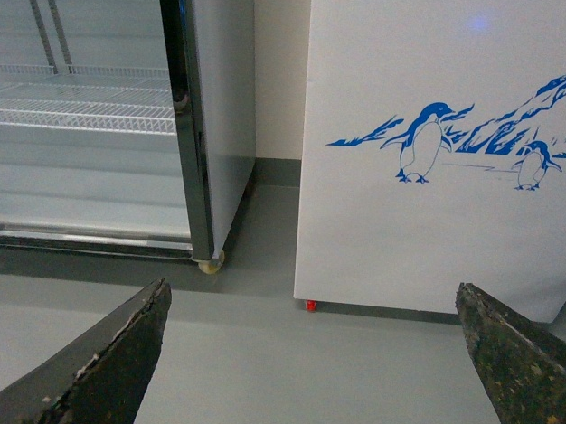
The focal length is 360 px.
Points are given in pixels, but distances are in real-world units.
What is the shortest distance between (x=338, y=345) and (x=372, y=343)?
0.218ft

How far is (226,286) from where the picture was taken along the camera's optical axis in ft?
2.96

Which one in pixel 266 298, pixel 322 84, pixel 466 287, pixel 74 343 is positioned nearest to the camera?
pixel 74 343

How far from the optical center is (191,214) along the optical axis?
666mm

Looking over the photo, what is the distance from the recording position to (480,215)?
557 mm

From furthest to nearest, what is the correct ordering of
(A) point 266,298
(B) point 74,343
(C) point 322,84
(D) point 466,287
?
(A) point 266,298, (C) point 322,84, (D) point 466,287, (B) point 74,343

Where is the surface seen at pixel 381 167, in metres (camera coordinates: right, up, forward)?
(0.148, 0.067, 0.546)

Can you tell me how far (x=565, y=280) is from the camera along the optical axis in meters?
0.57

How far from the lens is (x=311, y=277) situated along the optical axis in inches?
25.52

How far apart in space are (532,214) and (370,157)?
262 mm

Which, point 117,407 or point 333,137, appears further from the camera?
point 333,137

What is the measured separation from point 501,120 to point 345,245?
29.1cm

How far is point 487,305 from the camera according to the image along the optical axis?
87 millimetres

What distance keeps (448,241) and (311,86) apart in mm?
326

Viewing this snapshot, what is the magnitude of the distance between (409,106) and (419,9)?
0.12 meters

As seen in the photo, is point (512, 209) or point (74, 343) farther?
point (512, 209)

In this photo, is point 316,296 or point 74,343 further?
point 316,296

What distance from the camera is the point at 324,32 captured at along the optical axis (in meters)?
0.48

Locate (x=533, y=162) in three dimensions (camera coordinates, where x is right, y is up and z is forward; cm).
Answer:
(35.4, 7.0, 50.7)

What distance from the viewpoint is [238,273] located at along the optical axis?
945 mm

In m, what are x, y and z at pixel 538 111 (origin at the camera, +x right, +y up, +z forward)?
(0.338, 0.133, 0.477)

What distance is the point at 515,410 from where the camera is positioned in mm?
78
